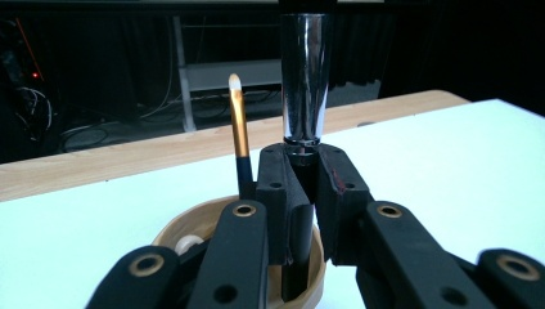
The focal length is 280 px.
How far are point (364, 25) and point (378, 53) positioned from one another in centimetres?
31.3

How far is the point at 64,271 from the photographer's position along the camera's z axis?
190mm

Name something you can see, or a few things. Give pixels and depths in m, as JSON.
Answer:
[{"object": "gold-handled brush", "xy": [238, 121], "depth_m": 0.143}, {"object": "chrome ferrule", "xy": [303, 83], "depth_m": 0.087}]

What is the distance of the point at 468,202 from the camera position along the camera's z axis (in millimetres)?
264

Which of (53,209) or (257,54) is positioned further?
(257,54)

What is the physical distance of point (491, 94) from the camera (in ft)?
3.771

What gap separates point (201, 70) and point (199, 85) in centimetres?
8.6

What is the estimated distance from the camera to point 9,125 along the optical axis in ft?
3.514

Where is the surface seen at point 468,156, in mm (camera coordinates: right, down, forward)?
(233, 2, 330)

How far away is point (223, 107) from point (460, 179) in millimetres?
1783

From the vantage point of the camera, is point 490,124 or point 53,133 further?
point 53,133

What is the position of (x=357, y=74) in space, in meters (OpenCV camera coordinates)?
(0.716, -0.682, 2.348)

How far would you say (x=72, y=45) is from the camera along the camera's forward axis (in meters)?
1.280

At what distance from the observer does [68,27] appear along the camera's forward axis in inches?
48.65

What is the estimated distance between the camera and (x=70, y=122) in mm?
1575

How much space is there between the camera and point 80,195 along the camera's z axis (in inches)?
9.76

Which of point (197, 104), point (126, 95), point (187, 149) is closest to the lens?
point (187, 149)

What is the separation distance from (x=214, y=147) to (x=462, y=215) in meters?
0.274
